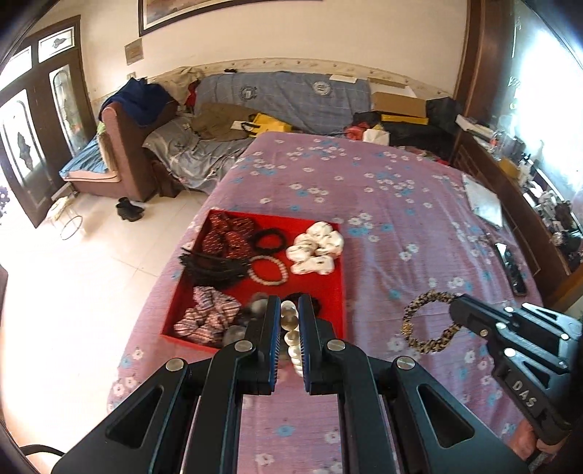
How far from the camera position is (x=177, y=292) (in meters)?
0.277

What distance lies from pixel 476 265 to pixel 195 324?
544 mm

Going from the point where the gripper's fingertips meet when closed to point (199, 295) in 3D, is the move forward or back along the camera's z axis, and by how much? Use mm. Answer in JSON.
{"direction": "forward", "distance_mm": 143}

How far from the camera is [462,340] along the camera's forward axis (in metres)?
0.266

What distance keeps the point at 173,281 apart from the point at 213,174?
1.156 m

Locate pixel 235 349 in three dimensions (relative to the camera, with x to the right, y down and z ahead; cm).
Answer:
(-2.0, 3.9, 7.4)

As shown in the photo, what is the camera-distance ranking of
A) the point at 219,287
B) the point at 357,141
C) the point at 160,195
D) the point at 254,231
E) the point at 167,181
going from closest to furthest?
the point at 219,287 < the point at 254,231 < the point at 357,141 < the point at 167,181 < the point at 160,195

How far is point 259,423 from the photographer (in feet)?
0.663

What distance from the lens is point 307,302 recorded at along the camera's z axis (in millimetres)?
109

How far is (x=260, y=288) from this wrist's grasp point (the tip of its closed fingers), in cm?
20.2

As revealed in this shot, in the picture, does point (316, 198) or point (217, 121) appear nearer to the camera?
point (316, 198)

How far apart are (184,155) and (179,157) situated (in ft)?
0.153

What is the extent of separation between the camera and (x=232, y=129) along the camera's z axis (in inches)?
56.71

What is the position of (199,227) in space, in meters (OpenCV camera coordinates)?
(-0.173, -0.031, 0.402)

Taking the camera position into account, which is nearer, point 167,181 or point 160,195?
point 167,181

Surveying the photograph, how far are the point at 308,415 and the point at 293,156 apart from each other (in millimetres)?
594

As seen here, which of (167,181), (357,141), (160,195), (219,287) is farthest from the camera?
(160,195)

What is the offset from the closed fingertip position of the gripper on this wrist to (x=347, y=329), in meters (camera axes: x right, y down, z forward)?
(0.080, 0.085, 0.161)

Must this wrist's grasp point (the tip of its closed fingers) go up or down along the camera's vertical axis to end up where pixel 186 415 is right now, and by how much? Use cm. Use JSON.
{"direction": "down", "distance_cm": 2.2}

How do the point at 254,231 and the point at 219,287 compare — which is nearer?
the point at 219,287

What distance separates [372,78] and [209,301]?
181.8cm

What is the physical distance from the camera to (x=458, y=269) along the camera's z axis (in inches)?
14.21

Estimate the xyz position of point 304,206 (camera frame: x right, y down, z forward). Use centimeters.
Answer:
(2.9, -7.6, 45.8)

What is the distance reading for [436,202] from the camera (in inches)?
19.61

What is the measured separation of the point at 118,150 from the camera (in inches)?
47.13

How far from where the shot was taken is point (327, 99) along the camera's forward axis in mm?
1356

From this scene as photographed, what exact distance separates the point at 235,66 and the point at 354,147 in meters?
1.646
